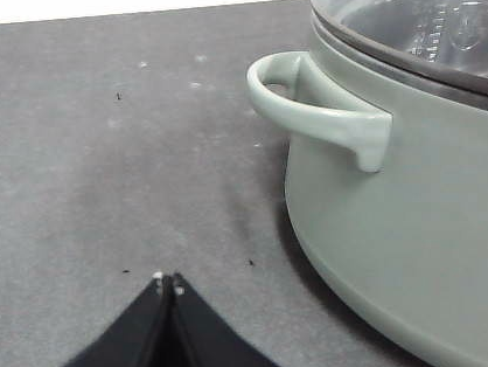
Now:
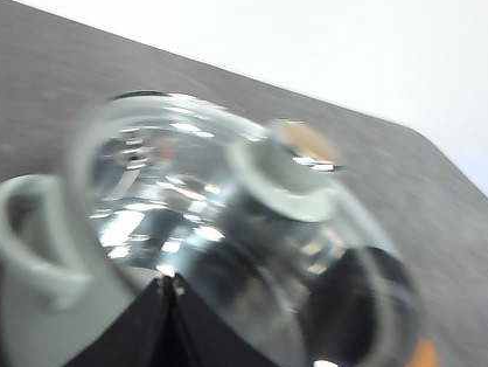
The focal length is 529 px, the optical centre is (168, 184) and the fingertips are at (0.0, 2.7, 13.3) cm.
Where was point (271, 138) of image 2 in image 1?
out of view
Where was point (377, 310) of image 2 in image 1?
out of view
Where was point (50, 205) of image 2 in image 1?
[306, 69]
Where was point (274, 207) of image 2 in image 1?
out of view
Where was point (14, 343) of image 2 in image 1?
[323, 253]
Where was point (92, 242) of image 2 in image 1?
[372, 65]
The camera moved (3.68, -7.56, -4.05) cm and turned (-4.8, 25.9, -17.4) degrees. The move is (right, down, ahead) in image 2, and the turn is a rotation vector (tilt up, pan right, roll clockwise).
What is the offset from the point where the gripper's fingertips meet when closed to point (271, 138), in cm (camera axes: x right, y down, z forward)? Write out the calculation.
Match in image 1: out of view, so can't triangulate
Depth ≈ 30.0 cm
Right of the camera = (x − centre x) × depth / focal length = (271 − 168) × 30.0 / 529 = 5.8 cm
Down from the camera = (y − centre y) × depth / focal length = (138 − 184) × 30.0 / 529 = -2.6 cm
From the fingertips = (right, down, depth) − fingertips = (5.8, -2.6, 30.0) − (0.0, 2.7, 13.3) = (5.8, -5.3, 16.7) cm
If I closed now, would that point be between the fingertips? no
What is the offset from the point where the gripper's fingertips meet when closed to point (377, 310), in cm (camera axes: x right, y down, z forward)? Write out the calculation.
Match in image 1: out of view, so can't triangulate
Depth ≈ 35.4 cm
Right of the camera = (x − centre x) × depth / focal length = (377 − 168) × 35.4 / 529 = 14.0 cm
Down from the camera = (y − centre y) × depth / focal length = (310 − 184) × 35.4 / 529 = 8.4 cm
From the fingertips = (right, down, depth) − fingertips = (14.0, 8.4, 35.4) − (0.0, 2.7, 13.3) = (14.0, 5.7, 22.1) cm
If I closed now, would that point be between the fingertips? no
